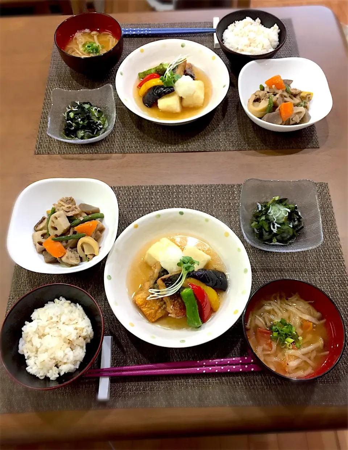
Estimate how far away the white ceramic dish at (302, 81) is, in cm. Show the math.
Edge pixels: (238, 94), (331, 95)
True span ≈ 15.5 cm
Apparent span = √((331 − 238)² + (95 − 94)²) = 93 px
Focal length ≈ 350 px
Depth = focal length × true span / apparent span = 350 × 15.5 / 93 = 58.3 cm
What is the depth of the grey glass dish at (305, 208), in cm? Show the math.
Edge pixels: (239, 215), (320, 215)
True span ≈ 10.9 cm
Apparent span = 320 − 239 = 81 px
Depth = focal length × true span / apparent span = 350 × 10.9 / 81 = 47.1 cm
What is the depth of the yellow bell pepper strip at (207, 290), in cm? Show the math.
Edge pixels: (186, 278), (219, 307)
True span ≈ 5.2 cm
Apparent span = √((219 − 186)² + (307 − 278)²) = 44 px
Depth = focal length × true span / apparent span = 350 × 5.2 / 44 = 41.4 cm
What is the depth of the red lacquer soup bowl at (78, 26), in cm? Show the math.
Edge pixels: (54, 43), (123, 43)
True span ≈ 12.1 cm
Apparent span = 123 − 54 = 69 px
Depth = focal length × true span / apparent span = 350 × 12.1 / 69 = 61.4 cm
